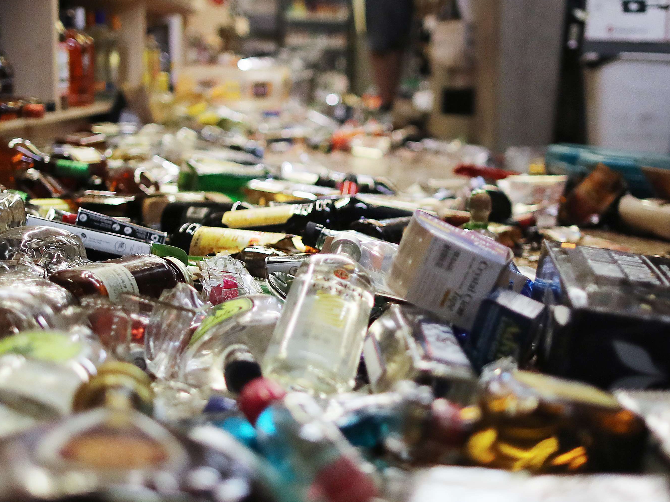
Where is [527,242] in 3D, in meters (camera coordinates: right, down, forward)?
(0.50, -0.02, 2.20)

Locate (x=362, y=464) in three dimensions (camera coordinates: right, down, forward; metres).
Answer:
(0.02, 0.18, 0.74)

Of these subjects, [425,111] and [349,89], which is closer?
[425,111]

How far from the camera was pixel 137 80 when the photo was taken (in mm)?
5628

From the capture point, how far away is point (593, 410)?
2.66 feet

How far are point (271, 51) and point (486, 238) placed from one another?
10.5 meters

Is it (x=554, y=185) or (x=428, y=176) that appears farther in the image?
(x=428, y=176)

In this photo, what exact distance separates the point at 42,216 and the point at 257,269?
47 cm

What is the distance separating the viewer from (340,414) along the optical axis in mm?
890

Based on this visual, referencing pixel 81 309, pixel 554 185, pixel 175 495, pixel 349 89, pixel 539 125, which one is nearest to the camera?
pixel 175 495

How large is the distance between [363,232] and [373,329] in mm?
667

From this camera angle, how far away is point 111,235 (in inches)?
65.6

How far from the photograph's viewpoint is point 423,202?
2.35m

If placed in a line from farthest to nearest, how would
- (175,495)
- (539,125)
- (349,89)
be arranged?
(349,89)
(539,125)
(175,495)

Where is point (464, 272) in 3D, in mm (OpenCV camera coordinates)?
(188, 31, 1226)

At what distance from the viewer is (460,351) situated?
106 centimetres

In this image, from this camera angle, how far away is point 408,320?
3.76 feet

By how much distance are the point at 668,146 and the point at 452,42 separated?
169 centimetres

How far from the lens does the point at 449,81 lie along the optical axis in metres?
5.85

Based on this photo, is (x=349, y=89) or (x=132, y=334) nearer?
(x=132, y=334)

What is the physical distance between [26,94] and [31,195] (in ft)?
4.06

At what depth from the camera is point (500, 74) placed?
4.79 meters

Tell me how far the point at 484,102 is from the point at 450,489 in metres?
4.62
